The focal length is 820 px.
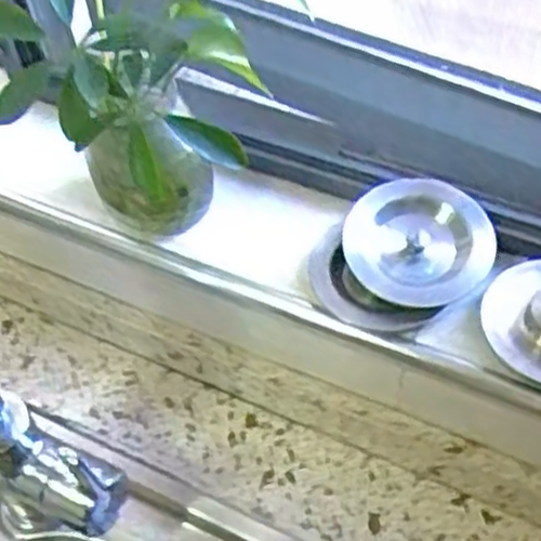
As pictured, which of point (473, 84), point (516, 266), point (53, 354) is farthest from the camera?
point (53, 354)

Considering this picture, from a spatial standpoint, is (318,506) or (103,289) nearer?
(318,506)

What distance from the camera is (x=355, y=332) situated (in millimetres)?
493

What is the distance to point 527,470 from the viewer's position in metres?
0.492

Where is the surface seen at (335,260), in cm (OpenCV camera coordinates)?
(3.9, -0.6, 50.1)

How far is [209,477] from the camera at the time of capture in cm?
54.6

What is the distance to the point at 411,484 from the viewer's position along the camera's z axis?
54.0cm

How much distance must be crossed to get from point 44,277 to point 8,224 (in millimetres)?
49

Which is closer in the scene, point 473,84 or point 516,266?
point 516,266

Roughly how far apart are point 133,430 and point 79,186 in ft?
0.565

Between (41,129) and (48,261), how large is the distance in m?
0.153

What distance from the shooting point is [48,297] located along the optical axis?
613mm

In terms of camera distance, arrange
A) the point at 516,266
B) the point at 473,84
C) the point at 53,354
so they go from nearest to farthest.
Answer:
the point at 516,266, the point at 473,84, the point at 53,354

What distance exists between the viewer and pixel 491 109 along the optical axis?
540 millimetres

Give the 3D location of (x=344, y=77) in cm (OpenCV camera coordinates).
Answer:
(5.0, -13.1, 56.7)

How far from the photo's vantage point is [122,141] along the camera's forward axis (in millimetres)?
470

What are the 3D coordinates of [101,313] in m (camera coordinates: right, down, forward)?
(-0.123, 0.031, 0.592)

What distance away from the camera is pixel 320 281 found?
496mm

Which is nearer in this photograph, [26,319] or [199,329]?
[199,329]

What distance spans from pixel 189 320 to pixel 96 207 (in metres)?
0.100

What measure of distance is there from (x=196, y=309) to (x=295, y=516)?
15.1 cm

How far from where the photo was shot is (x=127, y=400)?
0.580 m

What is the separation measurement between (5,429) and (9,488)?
47 millimetres
